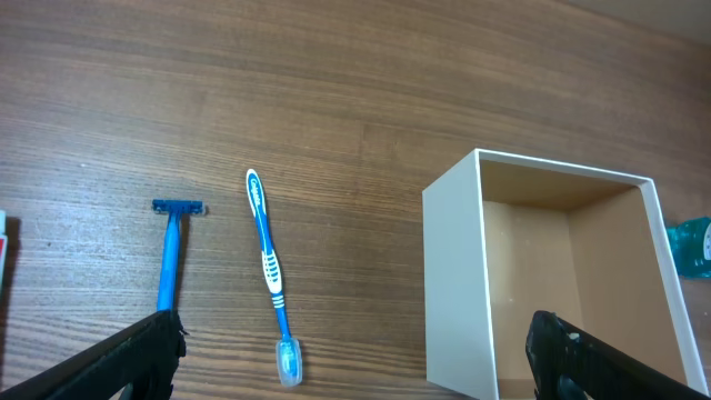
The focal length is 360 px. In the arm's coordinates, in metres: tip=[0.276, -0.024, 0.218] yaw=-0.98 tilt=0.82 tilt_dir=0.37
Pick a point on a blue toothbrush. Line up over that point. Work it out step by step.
Blue toothbrush: pixel (287, 345)
Spot straight below the gripper: (290, 328)
Offset right in the image ≈ -0.003 m
Offset up in the image ≈ -0.012 m
Image right, in the arm's axes = (cos(yaw), sin(yaw)) = (cos(-0.98), sin(-0.98)) = (0.557, -0.830)
Image up, in the arm's axes = (-sin(yaw), cos(yaw)) = (0.830, 0.557)
Move = offset right × image right + offset up × image up = -0.003 × (0.557, -0.830) + (-0.012) × (0.830, 0.557) = (-0.012, -0.004) m
Goal = tip + move = (0.276, -0.024) + (-0.012, -0.004) = (0.264, -0.028) m
Length of the move = √((-0.012)² + (-0.004)²) = 0.013 m
Already lined up (within 0.02 m)? 0.013 < 0.02, so yes
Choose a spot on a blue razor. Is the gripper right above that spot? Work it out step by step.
Blue razor: pixel (173, 207)
Spot straight below the gripper: (290, 328)
Offset right in the image ≈ -0.106 m
Offset up in the image ≈ 0.095 m
Image right, in the arm's axes = (cos(yaw), sin(yaw)) = (cos(-0.98), sin(-0.98)) = (0.557, -0.830)
Image up, in the arm's axes = (-sin(yaw), cos(yaw)) = (0.830, 0.557)
Move = offset right × image right + offset up × image up = -0.106 × (0.557, -0.830) + 0.095 × (0.830, 0.557) = (0.020, 0.141) m
Goal = tip + move = (0.276, -0.024) + (0.020, 0.141) = (0.296, 0.117) m
Length of the move = √(0.020² + 0.141²) = 0.142 m
Lined up (within 0.02 m)? 0.142 ≥ 0.02, so no
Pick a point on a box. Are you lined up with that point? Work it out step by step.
Box: pixel (547, 242)
Spot straight below the gripper: (290, 328)
Offset right in the image ≈ 0.276 m
Offset up in the image ≈ 0.093 m
Image right, in the arm's axes = (cos(yaw), sin(yaw)) = (cos(-0.98), sin(-0.98)) = (0.557, -0.830)
Image up, in the arm's axes = (-sin(yaw), cos(yaw)) = (0.830, 0.557)
Move = offset right × image right + offset up × image up = 0.276 × (0.557, -0.830) + 0.093 × (0.830, 0.557) = (0.231, -0.177) m
Goal = tip + move = (0.276, -0.024) + (0.231, -0.177) = (0.507, -0.201) m
Length of the move = √(0.231² + (-0.177)²) = 0.291 m
Lined up (within 0.02 m)? 0.291 ≥ 0.02, so no
